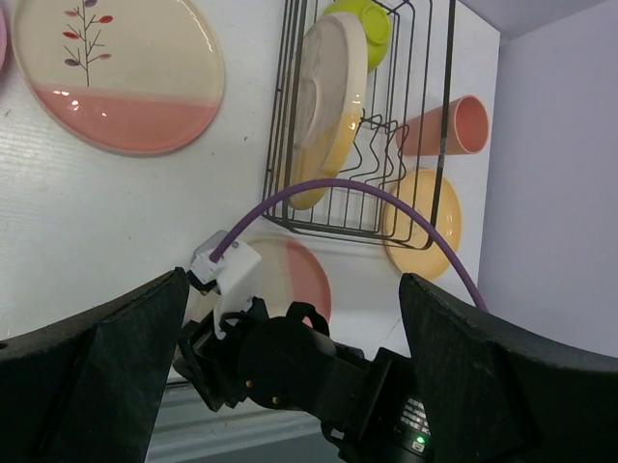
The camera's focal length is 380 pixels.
<question>what is distance of point [109, 375] to the camera
[cm]</question>
<answer>About 9.2 centimetres.</answer>
<question>How far is point [54, 410] from where the picture was taken, in cm?</question>
<answer>About 7.2 centimetres.</answer>
<question>Of the two, point [386, 350] and point [258, 401], which is closest to the camera?</question>
<answer>Point [258, 401].</answer>
<question>So how far is point [54, 410] from point [594, 95], in cm?</question>
<answer>91.5 centimetres</answer>
<question>What's the camera's distance to point [491, 165], in cm?</question>
<answer>It's roughly 85.8 centimetres from the lens.</answer>
<question>What's the distance from my viewpoint to point [253, 370], in cm?</question>
<answer>That's 24.1 centimetres.</answer>
<question>How distant is point [109, 375] from point [491, 165], in cm?</question>
<answer>They're about 91.8 centimetres apart.</answer>
<question>What distance is point [594, 95] from the camera at, in cm?</question>
<answer>It's about 70.6 centimetres away.</answer>
